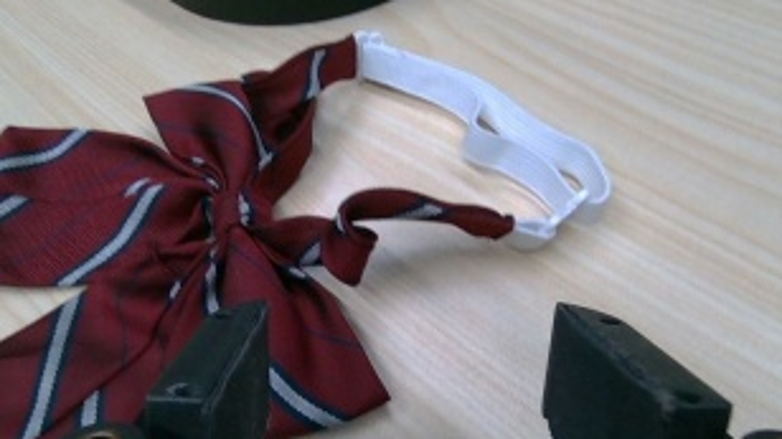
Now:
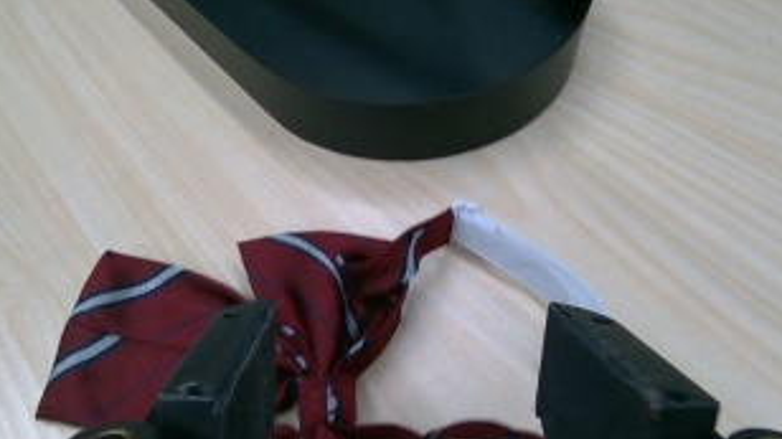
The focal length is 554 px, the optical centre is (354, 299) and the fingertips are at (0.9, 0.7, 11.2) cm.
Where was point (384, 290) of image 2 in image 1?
[290, 106]
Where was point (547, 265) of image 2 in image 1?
[456, 79]
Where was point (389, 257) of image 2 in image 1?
[290, 73]
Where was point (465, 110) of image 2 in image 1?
out of view
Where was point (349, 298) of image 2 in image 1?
[257, 125]
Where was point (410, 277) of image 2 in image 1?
[316, 93]
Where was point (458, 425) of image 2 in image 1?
[368, 191]
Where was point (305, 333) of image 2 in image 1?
[216, 159]
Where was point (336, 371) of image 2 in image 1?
[248, 184]
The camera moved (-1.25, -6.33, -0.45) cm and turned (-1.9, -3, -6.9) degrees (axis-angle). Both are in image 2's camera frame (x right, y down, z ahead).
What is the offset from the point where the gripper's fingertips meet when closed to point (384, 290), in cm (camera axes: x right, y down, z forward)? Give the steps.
Match in image 1: (290, 106)
Lens distortion: small
Corrected for the turn = (290, 106) rotated by (1.9, 3, 6.9) degrees = (343, 81)
Shift in y = 81 − 290 = -209 px
Pixels from centre = 81 − 299 = -218 px
Depth = (focal length × move down − pixels from centre × move ahead) / shift = (554 × (-6.33) − (-218) × (-0.45)) / (-209) = (-3506.82 − 98.1) / (-209) = -3604.92 / (-209) = 17.2 cm
Right of the camera = (x − centre x) × depth / focal length = (384 − 354) × 17.2 / 554 = 0.9 cm
Down from the camera = (y − centre y) × depth / focal length = (290 − 299) × 17.2 / 554 = -0.3 cm
Offset = (right, down, depth) − fingertips = (0.9, -0.3, 17.2) − (0.9, 0.7, 11.2) = (0.0, -1.0, 6.0) cm
Between the fingers? no
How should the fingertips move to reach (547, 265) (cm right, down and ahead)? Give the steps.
Match in image 1: (456, 79)
Lens distortion: small
Corrected for the turn = (456, 79) rotated by (1.9, 3, 6.9) degrees = (515, 71)
Shift in y = 71 − 265 = -194 px
Pixels from centre = 71 − 299 = -228 px
Depth = (focal length × move down − pixels from centre × move ahead) / shift = (554 × (-6.33) − (-228) × (-0.45)) / (-194) = (-3506.82 − 102.6) / (-194) = -3609.42 / (-194) = 18.6 cm
Right of the camera = (x − centre x) × depth / focal length = (547 − 354) × 18.6 / 554 = 6.5 cm
Down from the camera = (y − centre y) × depth / focal length = (265 − 299) × 18.6 / 554 = -1.1 cm
Offset = (right, down, depth) − fingertips = (6.5, -1.1, 18.6) − (0.9, 0.7, 11.2) = (5.6, -1.8, 7.4) cm
Between the fingers? no
